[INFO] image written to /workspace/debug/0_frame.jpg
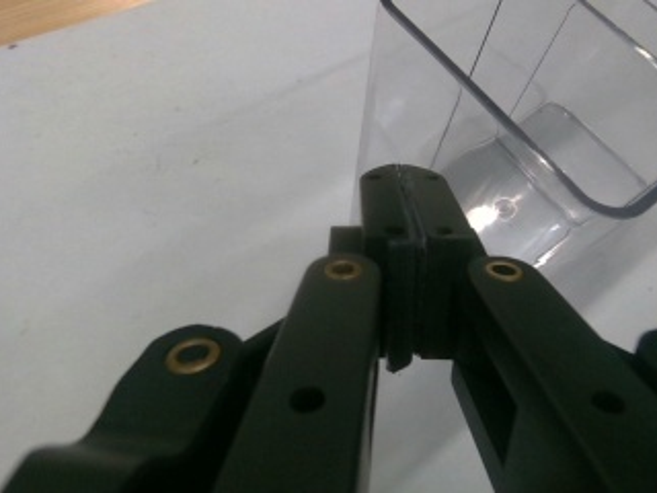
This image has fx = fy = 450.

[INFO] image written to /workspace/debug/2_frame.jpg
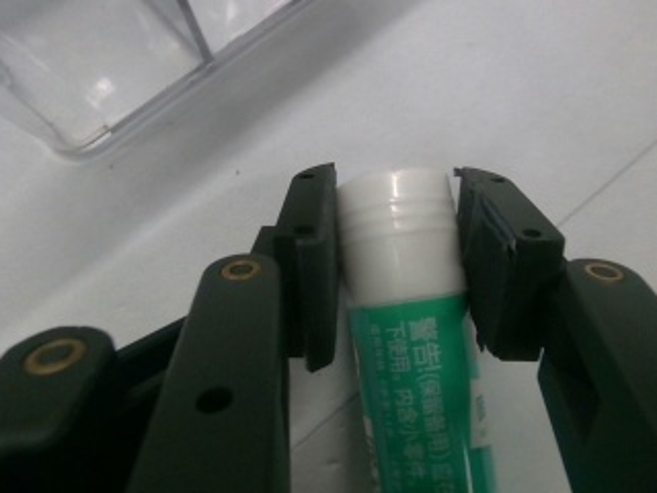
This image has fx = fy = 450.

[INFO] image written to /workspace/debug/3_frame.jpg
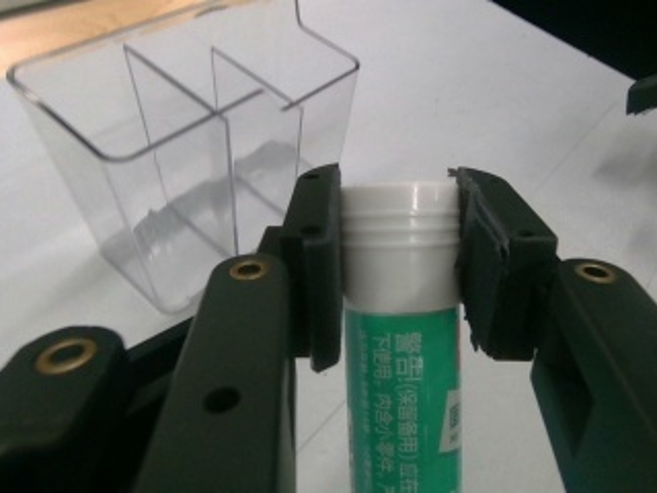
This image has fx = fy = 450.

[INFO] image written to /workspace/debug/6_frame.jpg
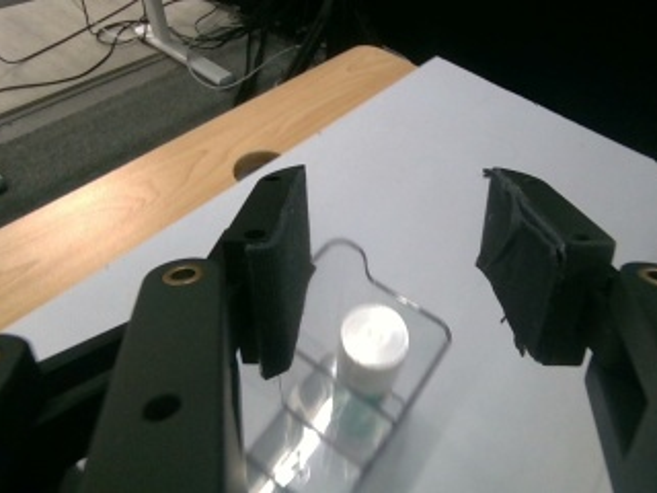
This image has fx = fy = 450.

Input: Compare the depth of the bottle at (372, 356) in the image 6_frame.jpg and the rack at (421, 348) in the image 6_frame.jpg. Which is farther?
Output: the rack
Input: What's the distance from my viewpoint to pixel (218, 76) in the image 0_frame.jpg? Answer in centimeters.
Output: about 20.5 cm
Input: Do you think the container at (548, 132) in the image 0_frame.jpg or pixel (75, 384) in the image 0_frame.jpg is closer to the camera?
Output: pixel (75, 384) in the image 0_frame.jpg
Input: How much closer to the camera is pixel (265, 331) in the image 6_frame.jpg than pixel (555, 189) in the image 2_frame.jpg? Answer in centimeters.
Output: 2.8 cm
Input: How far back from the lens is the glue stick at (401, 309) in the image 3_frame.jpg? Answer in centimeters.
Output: about 10.0 cm
